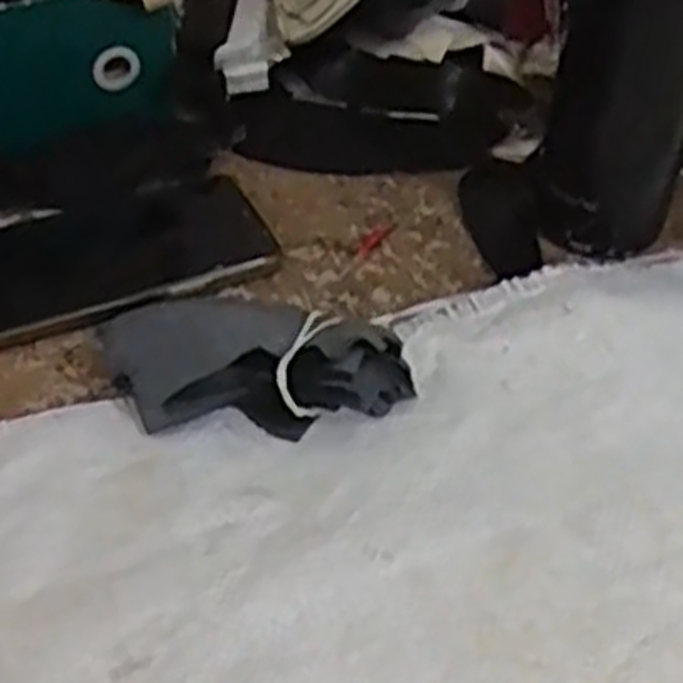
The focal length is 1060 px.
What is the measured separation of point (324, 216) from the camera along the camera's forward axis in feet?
1.815

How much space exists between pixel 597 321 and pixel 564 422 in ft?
0.176

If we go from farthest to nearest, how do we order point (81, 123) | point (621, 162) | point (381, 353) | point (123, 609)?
point (81, 123) > point (621, 162) > point (381, 353) > point (123, 609)

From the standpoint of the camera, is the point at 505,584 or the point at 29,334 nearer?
the point at 505,584

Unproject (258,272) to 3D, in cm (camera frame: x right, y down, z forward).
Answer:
(-4.1, -3.4, 51.4)

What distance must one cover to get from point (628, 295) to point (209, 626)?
242 mm

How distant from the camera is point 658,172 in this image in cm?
51.8

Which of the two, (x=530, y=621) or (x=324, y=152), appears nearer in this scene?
(x=530, y=621)

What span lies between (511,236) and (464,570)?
20.5cm

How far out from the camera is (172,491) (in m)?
0.418

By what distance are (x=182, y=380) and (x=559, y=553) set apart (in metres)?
0.160

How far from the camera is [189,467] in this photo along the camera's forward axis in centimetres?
42.7

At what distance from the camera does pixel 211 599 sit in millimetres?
385

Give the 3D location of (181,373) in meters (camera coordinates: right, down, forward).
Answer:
(-0.066, 0.013, 0.429)

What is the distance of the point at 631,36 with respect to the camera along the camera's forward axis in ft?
1.519

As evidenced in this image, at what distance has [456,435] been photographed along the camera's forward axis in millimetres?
448

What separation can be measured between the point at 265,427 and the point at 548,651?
0.459 feet

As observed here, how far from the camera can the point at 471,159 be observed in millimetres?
590

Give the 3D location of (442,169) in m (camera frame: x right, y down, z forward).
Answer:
(0.054, -0.094, 0.585)

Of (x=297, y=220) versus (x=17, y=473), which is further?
(x=297, y=220)

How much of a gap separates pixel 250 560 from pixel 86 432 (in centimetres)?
9.2

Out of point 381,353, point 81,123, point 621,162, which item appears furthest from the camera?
point 81,123

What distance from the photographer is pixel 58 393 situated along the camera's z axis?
45.0cm
